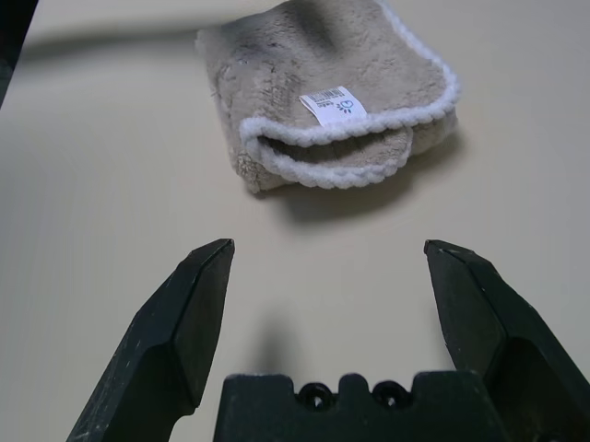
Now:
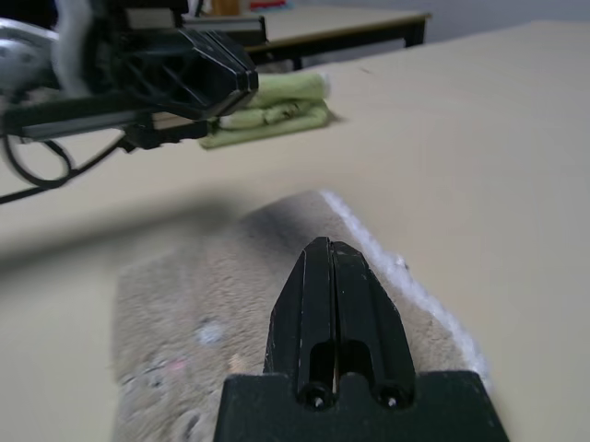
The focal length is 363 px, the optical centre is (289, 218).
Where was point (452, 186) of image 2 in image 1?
[480, 23]
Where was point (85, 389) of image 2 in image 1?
[172, 120]
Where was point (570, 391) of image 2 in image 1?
[519, 145]
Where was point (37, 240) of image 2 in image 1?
[112, 35]
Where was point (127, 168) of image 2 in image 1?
out of view
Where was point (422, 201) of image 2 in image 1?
[449, 31]
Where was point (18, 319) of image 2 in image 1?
[113, 81]
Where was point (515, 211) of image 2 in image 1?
[530, 44]
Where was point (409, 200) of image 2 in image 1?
[437, 30]
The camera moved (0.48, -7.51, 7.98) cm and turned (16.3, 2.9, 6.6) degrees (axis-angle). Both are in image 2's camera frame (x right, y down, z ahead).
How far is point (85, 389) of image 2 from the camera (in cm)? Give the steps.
Match in image 1: (172, 120)
Lens distortion: small
Without the rotation = (172, 120) rotated by (-16.3, -2.9, -6.6) degrees = (151, 239)
Parallax in y = 239 - 389 = -150 px
Pixels from centre = 239 - 218 = 21 px
Depth = (focal length * move down - pixels from centre * move ahead) / parallax = (363 * (-7.51) - 21 * 7.98) / (-150) = (-2726.13 - 167.58) / (-150) = -2893.71 / (-150) = 19.3 cm
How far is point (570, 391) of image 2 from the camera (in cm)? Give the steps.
Match in image 1: (519, 145)
Lens distortion: small
Without the rotation = (519, 145) rotated by (-16.3, -2.9, -6.6) degrees = (485, 226)
Parallax in y = 226 - 391 = -165 px
Pixels from centre = 226 - 218 = 8 px
Depth = (focal length * move down - pixels from centre * move ahead) / parallax = (363 * (-7.51) - 8 * 7.98) / (-165) = (-2726.13 - 63.84) / (-165) = -2789.97 / (-165) = 16.9 cm
